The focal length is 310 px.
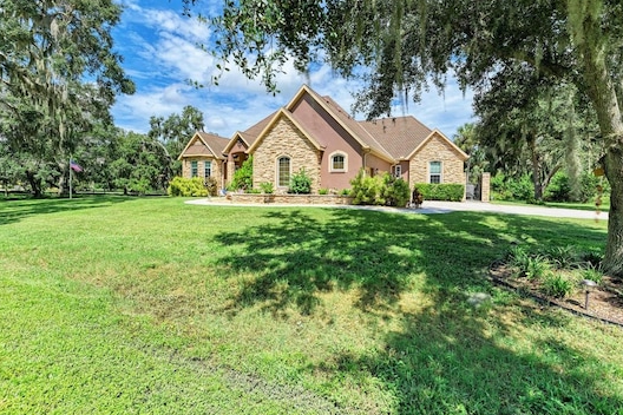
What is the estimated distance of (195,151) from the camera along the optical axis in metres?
24.5

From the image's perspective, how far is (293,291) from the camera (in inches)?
178

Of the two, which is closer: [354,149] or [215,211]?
[215,211]

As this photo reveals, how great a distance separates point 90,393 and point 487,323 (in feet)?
12.8

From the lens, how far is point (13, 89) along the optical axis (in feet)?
41.2

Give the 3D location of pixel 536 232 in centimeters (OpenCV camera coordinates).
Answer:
(610, 67, 848)

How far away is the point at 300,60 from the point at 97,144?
2704 centimetres

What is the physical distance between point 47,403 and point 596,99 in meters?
7.19

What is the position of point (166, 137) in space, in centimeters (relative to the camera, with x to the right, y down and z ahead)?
(-1705, -836, 3656)

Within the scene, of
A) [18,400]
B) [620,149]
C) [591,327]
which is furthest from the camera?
[620,149]

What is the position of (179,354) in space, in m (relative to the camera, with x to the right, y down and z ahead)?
(-1.27, 1.41, 3.08)

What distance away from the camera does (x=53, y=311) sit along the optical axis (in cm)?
379

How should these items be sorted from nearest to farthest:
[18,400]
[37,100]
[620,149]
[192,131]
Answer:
[18,400]
[620,149]
[37,100]
[192,131]

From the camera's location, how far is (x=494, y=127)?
8362 millimetres

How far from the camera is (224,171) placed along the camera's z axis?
80.2 feet

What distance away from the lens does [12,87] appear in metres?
12.4

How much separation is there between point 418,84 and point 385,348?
5.21 meters

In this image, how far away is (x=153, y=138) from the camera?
35548mm

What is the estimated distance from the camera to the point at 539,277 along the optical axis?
475cm

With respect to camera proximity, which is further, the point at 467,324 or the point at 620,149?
the point at 620,149

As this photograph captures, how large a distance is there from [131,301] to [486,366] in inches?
165

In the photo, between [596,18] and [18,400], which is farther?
[596,18]

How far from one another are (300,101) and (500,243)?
1379cm
